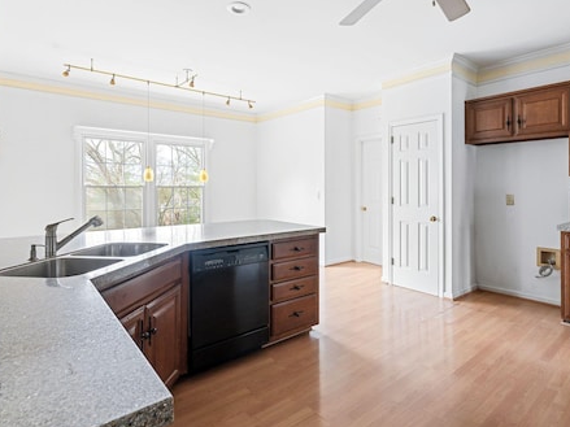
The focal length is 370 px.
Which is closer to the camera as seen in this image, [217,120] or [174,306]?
[174,306]

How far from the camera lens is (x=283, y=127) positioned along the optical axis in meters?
6.26

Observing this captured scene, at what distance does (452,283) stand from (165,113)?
4.66 meters

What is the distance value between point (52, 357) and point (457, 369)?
250 cm

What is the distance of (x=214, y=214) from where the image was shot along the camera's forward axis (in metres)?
6.31

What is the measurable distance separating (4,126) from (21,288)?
4.17 meters

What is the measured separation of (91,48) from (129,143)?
1822 mm

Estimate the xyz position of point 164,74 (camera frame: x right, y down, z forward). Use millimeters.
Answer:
(-1502, -1747, 4567)

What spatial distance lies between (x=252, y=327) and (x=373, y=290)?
209 cm

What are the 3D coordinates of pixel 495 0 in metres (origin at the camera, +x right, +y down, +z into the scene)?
(1.60, -1.62, 2.65)

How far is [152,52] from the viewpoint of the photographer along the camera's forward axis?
3.81 m

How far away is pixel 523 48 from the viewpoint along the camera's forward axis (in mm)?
3544

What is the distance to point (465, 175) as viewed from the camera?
4.05m

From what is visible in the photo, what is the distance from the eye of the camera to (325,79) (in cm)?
475

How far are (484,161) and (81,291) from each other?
424 centimetres

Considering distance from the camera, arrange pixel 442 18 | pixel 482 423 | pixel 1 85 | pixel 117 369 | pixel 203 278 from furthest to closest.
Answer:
pixel 1 85 > pixel 442 18 > pixel 203 278 > pixel 482 423 > pixel 117 369

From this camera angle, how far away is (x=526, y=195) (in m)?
3.86

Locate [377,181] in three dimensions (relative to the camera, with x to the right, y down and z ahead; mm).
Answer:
(1457, -522, 5723)

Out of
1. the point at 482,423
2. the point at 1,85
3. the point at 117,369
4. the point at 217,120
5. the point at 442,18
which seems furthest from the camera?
the point at 217,120

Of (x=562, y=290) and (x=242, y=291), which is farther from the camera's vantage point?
(x=562, y=290)

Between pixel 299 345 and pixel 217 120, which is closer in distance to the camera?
pixel 299 345

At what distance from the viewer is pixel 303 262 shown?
3.01 metres

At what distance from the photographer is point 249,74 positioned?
4.52 meters
